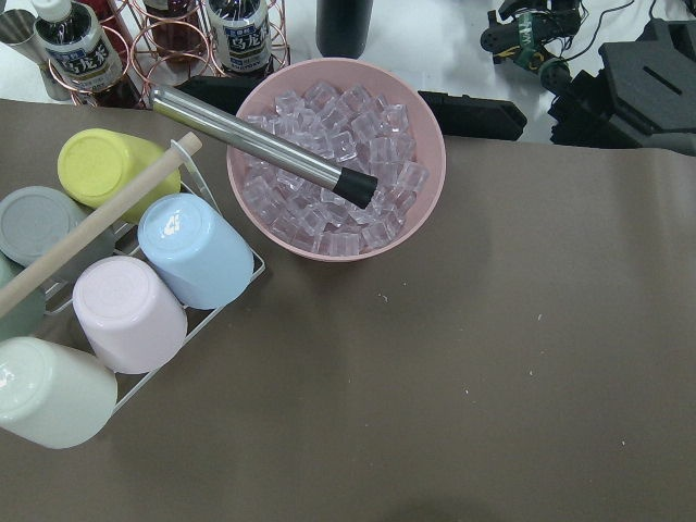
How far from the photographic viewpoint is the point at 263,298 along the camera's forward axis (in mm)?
515

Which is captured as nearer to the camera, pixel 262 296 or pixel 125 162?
pixel 125 162

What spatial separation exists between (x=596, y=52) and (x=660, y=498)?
1.937 ft

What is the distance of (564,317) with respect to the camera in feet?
1.755

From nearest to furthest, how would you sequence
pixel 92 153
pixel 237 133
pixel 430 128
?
pixel 92 153 → pixel 237 133 → pixel 430 128

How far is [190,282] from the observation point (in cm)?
38.1

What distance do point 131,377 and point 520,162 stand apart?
1.542 ft

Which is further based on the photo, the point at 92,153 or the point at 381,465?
the point at 381,465

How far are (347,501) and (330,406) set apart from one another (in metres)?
0.088

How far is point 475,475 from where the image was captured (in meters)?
0.488

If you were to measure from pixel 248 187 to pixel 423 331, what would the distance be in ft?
0.740

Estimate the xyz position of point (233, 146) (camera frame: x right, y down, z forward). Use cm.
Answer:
(-10.1, -10.3, 44.5)

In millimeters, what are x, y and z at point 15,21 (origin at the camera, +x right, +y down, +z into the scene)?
(-375, -274, 566)

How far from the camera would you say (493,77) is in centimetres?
72.1

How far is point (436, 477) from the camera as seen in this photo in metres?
0.485

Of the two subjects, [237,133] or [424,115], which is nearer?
[237,133]

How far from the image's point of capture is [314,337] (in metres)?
0.509

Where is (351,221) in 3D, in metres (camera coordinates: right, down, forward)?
(0.003, -0.042, 0.499)

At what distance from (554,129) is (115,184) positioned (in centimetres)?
55.6

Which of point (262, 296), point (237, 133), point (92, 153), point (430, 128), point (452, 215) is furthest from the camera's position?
point (452, 215)

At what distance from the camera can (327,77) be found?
0.499 m

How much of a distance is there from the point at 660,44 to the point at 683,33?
0.044 meters

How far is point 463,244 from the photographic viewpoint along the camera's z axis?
0.546m
